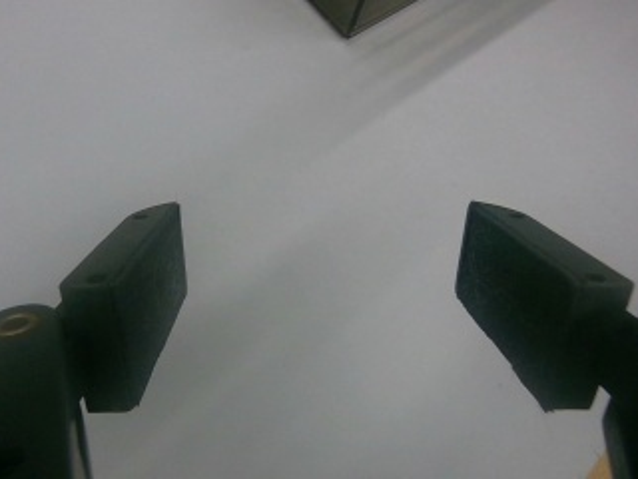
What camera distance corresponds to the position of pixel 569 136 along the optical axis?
25.5cm

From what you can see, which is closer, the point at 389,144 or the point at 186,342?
the point at 186,342

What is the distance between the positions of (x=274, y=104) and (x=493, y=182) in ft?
0.393

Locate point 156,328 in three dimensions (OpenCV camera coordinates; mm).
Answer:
(-34, 18, 87)

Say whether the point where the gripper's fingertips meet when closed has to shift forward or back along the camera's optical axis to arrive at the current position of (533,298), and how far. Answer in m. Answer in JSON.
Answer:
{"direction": "back", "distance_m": 0.023}

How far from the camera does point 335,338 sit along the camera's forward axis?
0.182m

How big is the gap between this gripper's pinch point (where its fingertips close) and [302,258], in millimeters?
84

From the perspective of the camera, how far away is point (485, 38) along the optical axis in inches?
10.49

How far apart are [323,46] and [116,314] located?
20.4cm

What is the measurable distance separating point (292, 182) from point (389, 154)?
0.054 meters

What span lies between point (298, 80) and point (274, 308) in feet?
0.390

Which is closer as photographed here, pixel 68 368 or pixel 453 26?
pixel 68 368

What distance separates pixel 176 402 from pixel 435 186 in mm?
155

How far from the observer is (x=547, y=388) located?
8.2 cm

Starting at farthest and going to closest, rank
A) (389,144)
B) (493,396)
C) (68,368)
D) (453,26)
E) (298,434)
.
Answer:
(453,26)
(389,144)
(493,396)
(298,434)
(68,368)

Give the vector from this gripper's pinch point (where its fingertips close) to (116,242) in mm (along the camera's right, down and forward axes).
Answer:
(-39, 5, -23)

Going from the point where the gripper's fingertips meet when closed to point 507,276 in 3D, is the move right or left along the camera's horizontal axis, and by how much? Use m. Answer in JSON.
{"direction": "right", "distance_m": 0.040}

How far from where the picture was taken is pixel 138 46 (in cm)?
20.7

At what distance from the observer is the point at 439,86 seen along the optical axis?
24.4 cm

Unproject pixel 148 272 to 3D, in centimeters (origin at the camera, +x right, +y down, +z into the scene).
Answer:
(-3.4, 0.7, 8.4)

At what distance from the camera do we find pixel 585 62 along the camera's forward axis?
0.919ft

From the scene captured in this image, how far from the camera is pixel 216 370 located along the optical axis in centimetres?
16.7

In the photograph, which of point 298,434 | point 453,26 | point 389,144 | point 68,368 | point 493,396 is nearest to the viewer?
point 68,368

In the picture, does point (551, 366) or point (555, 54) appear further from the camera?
point (555, 54)

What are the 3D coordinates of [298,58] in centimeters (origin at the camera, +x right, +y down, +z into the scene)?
(-1.1, -9.5, 22.8)

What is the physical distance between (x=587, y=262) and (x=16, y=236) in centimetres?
18.8

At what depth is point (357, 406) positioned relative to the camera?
0.175 metres
